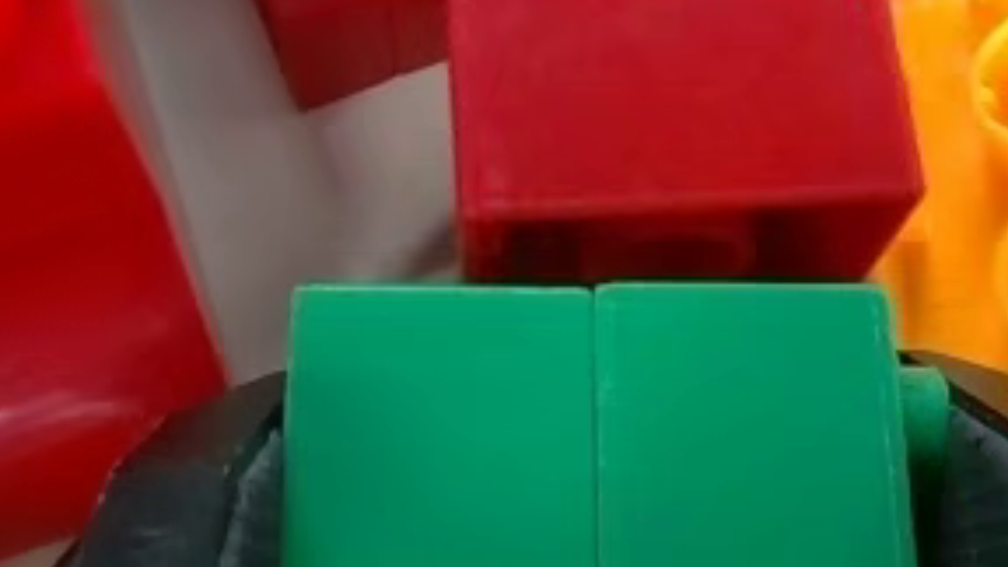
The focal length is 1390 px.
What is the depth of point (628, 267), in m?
0.100
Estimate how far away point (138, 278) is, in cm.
10.2
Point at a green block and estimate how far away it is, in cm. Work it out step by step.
Location: (439, 558)
Edge pixels: (285, 551), (593, 551)
Apparent span = 593 - 285 = 308 px
Actual span ≈ 1.8 cm
Depth = focal length * actual span / apparent span = 1390 * 1.8 / 308 = 8.1 cm
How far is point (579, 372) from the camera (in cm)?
8.5
